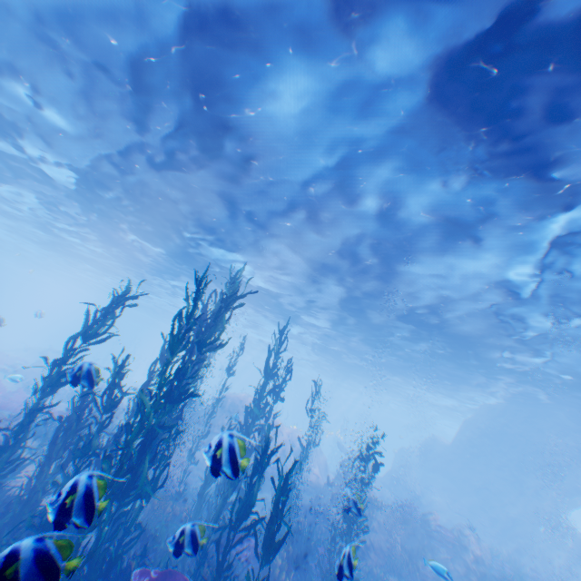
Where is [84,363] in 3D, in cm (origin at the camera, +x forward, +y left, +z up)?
(634, 448, -159)

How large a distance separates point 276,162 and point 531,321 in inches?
516

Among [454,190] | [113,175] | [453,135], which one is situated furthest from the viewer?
[113,175]

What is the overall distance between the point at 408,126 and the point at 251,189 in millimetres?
6177

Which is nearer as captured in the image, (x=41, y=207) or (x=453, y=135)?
(x=453, y=135)

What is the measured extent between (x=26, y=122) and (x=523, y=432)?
3899 cm

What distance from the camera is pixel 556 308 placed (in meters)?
11.6

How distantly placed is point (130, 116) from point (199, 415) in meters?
20.1

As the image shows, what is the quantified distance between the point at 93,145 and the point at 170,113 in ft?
17.8

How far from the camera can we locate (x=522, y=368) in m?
18.1

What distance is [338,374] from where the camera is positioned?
146 feet

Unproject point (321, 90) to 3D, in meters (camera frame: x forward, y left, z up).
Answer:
(7.06, -0.76, 4.87)

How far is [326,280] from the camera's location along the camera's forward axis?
16484 mm

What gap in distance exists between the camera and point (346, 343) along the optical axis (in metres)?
27.0

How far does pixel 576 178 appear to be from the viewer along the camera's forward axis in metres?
6.88

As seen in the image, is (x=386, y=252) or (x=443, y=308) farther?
(x=443, y=308)

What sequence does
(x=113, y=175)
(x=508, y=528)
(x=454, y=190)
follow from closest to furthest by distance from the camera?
(x=454, y=190)
(x=113, y=175)
(x=508, y=528)

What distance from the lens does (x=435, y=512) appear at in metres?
15.6

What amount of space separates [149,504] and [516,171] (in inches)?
658

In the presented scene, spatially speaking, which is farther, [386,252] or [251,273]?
[251,273]

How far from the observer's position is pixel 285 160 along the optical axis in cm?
945

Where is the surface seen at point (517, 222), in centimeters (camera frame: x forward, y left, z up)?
(857, -671, 200)

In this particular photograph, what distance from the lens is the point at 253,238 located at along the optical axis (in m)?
14.9
